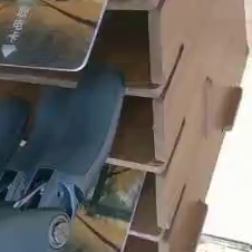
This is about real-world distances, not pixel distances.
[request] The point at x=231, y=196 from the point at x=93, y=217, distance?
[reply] 209 millimetres
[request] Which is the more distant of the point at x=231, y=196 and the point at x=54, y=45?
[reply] The point at x=231, y=196
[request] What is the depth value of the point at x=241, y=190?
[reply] 353 millimetres
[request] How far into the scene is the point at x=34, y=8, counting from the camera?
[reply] 142 millimetres
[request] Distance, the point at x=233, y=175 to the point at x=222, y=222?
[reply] 70 millimetres
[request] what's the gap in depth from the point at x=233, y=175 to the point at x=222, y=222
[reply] 56 millimetres
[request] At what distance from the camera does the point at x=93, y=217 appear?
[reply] 174 millimetres
